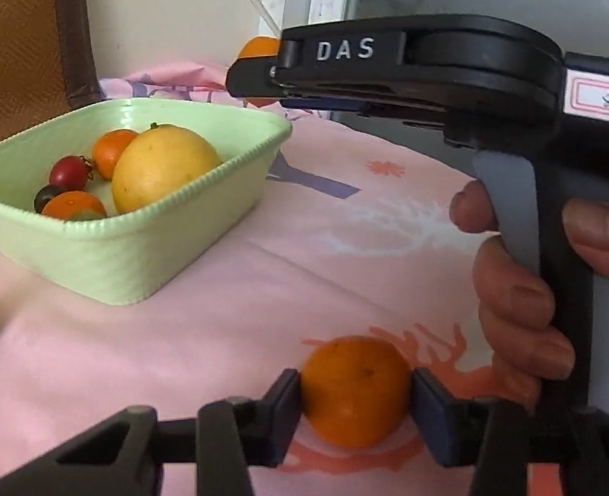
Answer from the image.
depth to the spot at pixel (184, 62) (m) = 0.488
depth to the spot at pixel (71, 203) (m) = 0.213
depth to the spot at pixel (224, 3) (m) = 0.515
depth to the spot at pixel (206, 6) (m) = 0.496
